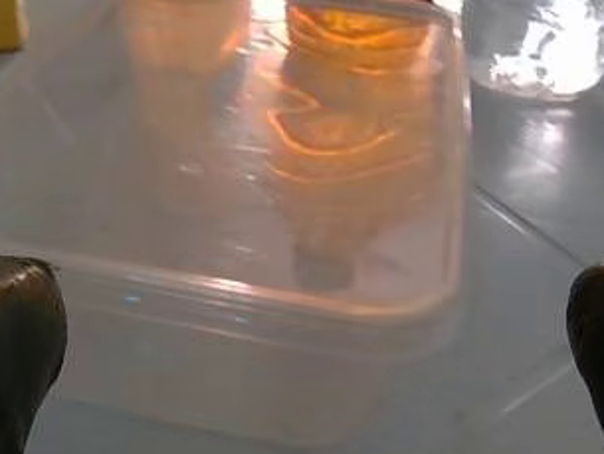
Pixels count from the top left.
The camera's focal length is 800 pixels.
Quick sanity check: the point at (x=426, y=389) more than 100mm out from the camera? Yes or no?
Yes

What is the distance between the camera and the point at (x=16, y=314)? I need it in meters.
~0.084m

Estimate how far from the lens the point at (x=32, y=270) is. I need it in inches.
~3.7in

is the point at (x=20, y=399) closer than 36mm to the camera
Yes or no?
No

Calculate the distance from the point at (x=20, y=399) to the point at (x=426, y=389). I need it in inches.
~4.8in

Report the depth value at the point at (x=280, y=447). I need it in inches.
~6.8in

